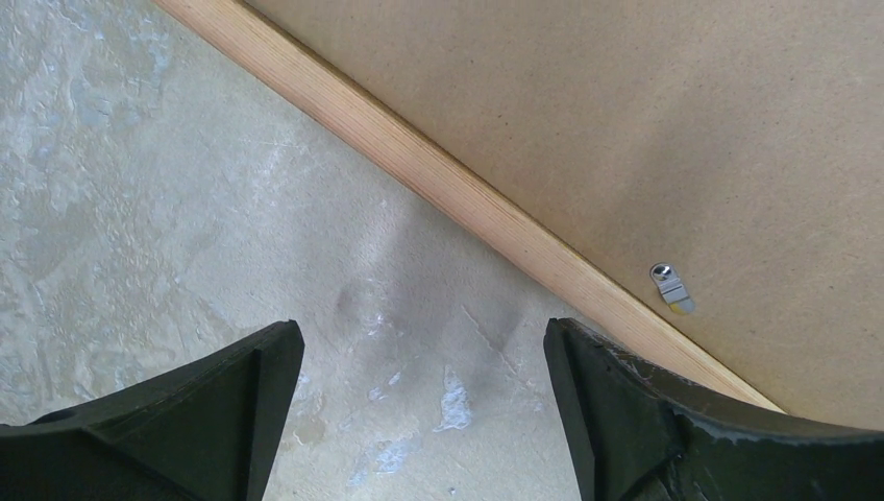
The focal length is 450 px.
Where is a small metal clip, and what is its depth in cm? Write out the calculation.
Pixel: (664, 276)
Endpoints: (657, 264), (686, 313)
Size in pixels = √((686 − 657)² + (313 − 264)²) = 57 px
True size ≈ 2.1 cm
Depth = focal length × true size ÷ size in pixels = 450 × 2.1 ÷ 57 = 16.6 cm
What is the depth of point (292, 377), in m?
0.139
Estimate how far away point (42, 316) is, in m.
0.178
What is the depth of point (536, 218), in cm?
15.5
